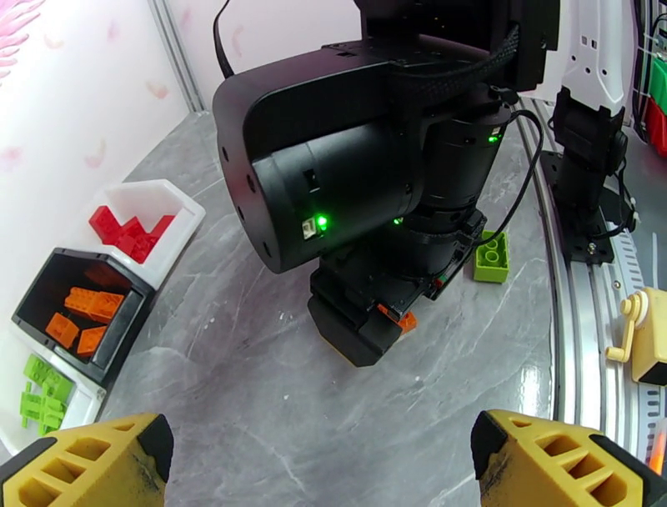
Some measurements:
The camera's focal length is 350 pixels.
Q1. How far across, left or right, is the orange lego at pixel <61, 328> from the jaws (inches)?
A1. 13.0 to the left

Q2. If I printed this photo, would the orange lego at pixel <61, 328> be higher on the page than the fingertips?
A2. yes

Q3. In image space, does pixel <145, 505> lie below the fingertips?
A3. yes

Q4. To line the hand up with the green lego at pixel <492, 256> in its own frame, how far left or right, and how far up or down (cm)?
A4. 15.5 to the right / 4.5 down

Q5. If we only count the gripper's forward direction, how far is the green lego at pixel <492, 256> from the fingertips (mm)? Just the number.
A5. 208

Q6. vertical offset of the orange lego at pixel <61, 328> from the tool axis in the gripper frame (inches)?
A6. 5.5 down

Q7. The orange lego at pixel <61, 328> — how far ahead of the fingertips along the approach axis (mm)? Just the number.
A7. 203

